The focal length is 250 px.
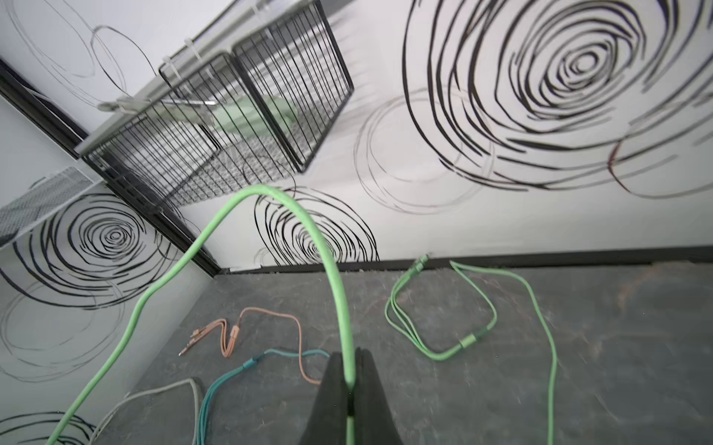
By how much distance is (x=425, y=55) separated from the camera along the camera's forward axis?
0.285 metres

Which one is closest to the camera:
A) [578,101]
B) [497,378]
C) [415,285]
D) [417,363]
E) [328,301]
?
[578,101]

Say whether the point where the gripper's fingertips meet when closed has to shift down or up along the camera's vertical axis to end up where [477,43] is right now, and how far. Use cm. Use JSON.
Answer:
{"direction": "up", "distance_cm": 22.7}

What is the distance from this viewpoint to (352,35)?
0.963 ft

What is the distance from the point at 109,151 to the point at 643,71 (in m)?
0.950

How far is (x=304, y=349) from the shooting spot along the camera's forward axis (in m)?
0.443

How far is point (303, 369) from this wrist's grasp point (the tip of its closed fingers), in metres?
0.379

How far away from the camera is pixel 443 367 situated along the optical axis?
33.0cm

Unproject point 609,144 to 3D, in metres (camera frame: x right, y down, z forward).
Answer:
(0.298, -0.081, 0.283)

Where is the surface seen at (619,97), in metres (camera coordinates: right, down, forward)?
(0.278, -0.118, 0.255)

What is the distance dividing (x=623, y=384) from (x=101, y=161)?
983mm

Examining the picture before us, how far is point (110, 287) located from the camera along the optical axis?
0.611m

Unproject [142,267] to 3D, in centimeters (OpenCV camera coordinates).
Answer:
(-55.2, 11.7, 66.9)

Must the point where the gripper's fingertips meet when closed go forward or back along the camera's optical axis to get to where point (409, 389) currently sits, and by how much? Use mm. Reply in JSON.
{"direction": "forward", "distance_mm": 235}

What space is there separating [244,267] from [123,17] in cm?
57.4

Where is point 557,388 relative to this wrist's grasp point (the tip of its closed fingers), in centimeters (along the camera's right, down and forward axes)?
(22.7, 12.0, 17.5)

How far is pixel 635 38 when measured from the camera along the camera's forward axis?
22.6 cm

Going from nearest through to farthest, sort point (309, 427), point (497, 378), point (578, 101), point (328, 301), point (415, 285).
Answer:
point (309, 427) → point (578, 101) → point (497, 378) → point (415, 285) → point (328, 301)

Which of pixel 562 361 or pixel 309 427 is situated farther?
pixel 562 361

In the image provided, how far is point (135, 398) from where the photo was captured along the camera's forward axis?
0.543 m

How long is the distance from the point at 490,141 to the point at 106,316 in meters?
0.873

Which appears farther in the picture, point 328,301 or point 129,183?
point 129,183

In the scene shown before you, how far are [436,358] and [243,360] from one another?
0.368m

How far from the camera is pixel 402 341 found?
377 mm

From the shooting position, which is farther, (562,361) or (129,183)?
(129,183)

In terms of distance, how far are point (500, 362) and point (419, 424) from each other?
0.397ft

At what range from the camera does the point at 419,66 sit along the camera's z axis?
294 mm
